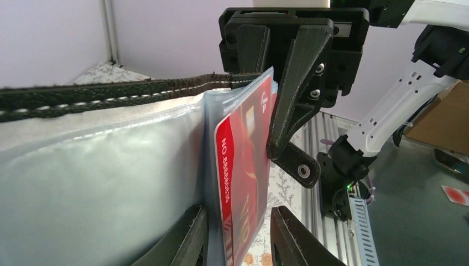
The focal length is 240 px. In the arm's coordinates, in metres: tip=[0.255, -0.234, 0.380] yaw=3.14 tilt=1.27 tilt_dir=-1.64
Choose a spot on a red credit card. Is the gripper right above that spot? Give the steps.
Red credit card: pixel (241, 131)
Where the gripper would land: (239, 220)
Offset right in the image ≈ -0.004 m
Offset up in the image ≈ 0.023 m
Image right, in the arm's axes = (cos(yaw), sin(yaw)) = (cos(3.14), sin(3.14)) = (-1.000, 0.002)
Image up, in the arm's axes = (-sin(yaw), cos(yaw)) = (-0.002, -1.000)
Move = offset right × image right + offset up × image up = -0.004 × (-1.000, 0.002) + 0.023 × (-0.002, -1.000) = (0.004, -0.023) m
Target = tip + move = (0.255, -0.234) + (0.004, -0.023) = (0.259, -0.257) m
Length of the move = √(0.004² + (-0.023)²) = 0.023 m
Lined up (within 0.02 m)? 0.023 ≥ 0.02, so no
